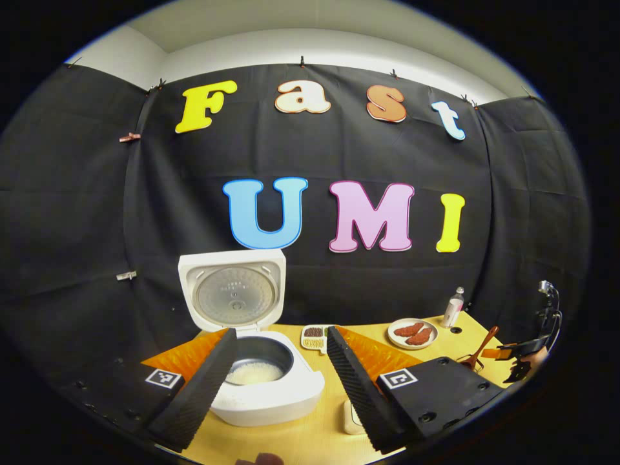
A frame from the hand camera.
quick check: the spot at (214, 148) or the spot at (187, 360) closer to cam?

the spot at (187, 360)

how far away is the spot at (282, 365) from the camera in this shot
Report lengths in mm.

approximately 433 mm

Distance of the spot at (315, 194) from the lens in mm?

approximately 779 mm

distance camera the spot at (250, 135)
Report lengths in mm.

approximately 735 mm

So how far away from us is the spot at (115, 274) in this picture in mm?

approximately 576 mm

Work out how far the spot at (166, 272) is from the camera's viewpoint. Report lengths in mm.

approximately 758 mm

